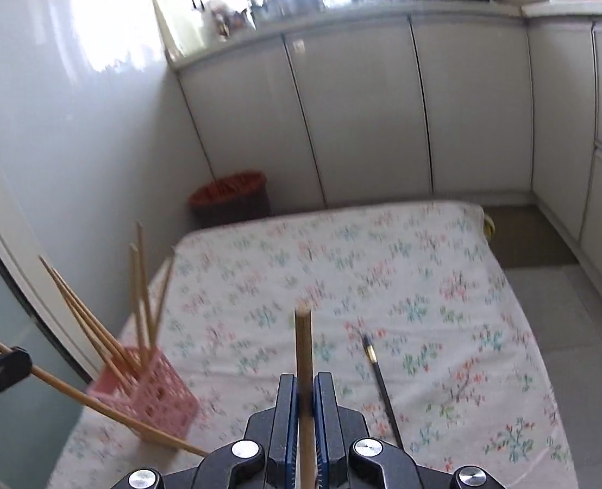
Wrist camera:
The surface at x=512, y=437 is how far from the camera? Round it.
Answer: Maybe 23 cm.
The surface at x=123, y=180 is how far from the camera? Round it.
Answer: Maybe 79 cm.
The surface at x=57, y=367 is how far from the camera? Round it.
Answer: Maybe 42 cm.
